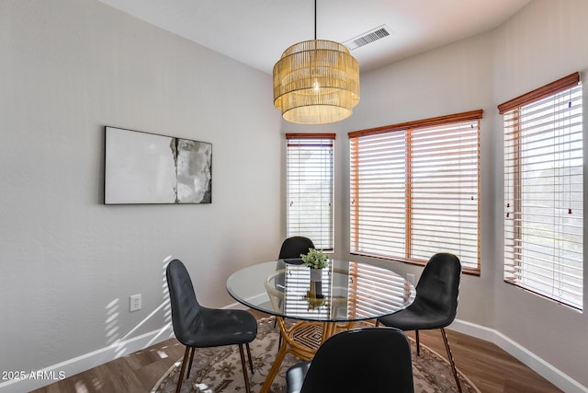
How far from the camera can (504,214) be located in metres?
2.56

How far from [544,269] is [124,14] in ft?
12.6

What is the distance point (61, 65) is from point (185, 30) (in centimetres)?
105

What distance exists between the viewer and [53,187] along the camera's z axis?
206cm

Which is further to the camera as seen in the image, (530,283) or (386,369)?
(530,283)

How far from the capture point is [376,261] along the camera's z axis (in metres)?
3.40

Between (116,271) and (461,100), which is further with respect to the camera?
(461,100)

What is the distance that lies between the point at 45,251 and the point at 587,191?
11.8 feet

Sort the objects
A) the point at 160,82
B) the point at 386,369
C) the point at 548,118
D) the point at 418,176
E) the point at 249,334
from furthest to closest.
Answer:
the point at 418,176
the point at 160,82
the point at 548,118
the point at 249,334
the point at 386,369

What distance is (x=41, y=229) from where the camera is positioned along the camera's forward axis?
2.02 meters

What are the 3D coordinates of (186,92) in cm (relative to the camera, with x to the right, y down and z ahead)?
(-103, -99, 283)

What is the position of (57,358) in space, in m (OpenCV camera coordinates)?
(-1.67, 1.14, 2.08)

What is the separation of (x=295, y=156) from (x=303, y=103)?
1743 mm

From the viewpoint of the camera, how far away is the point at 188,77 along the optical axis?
9.31 ft

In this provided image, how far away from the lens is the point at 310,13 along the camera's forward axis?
2.38m

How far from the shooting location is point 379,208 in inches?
134

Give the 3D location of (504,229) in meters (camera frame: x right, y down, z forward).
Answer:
(1.83, 0.29, 2.56)

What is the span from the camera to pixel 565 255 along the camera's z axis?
2.04 m

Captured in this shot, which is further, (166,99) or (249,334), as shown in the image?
(166,99)

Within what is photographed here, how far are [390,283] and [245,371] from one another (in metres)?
1.16

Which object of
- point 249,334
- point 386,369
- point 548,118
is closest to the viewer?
point 386,369

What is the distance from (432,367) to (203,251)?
222 centimetres

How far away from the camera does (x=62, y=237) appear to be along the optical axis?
2102 millimetres
